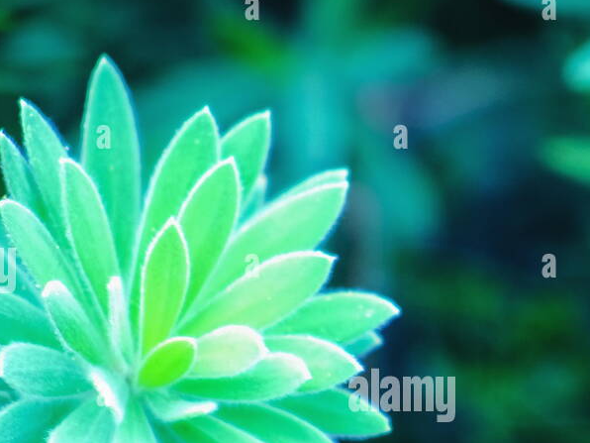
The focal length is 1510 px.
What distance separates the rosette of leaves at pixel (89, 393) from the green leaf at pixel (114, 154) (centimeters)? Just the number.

3

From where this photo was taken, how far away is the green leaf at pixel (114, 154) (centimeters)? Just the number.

21

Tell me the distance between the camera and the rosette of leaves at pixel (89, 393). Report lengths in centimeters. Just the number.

20

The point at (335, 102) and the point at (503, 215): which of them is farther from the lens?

point at (503, 215)

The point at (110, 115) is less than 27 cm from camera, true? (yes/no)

Yes.

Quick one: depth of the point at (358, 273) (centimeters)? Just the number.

32

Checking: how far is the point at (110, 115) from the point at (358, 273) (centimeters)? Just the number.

12

